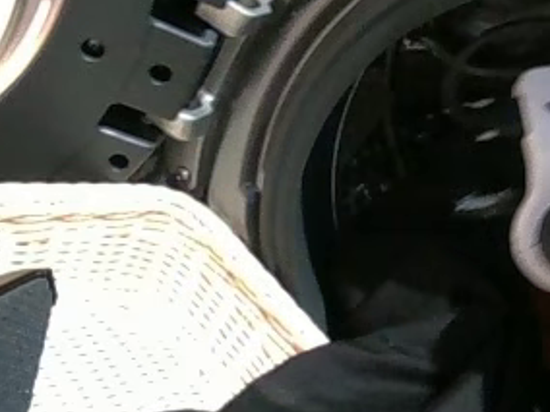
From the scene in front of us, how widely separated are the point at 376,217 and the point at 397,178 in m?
0.029

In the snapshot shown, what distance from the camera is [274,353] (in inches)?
16.11

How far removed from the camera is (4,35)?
0.327 metres

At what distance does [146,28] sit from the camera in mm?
347

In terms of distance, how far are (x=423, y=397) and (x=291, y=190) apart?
0.431 ft

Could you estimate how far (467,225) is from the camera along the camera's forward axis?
1.532ft

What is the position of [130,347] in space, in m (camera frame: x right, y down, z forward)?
(-0.077, 0.076, 0.405)

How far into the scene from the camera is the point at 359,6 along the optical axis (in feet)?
1.186

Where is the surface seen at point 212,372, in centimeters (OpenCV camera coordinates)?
(-3.5, 9.2, 42.0)

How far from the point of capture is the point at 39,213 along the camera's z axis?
0.353 meters

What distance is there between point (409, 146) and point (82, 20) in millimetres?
220

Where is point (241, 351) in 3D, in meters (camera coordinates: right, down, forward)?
(-0.018, 0.080, 0.416)

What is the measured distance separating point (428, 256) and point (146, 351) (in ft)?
0.590

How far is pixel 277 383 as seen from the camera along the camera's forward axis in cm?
35.2

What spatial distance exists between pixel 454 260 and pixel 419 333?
73 millimetres

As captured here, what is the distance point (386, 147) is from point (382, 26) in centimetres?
13.0

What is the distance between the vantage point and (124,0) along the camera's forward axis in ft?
1.103

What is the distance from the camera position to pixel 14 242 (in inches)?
13.86
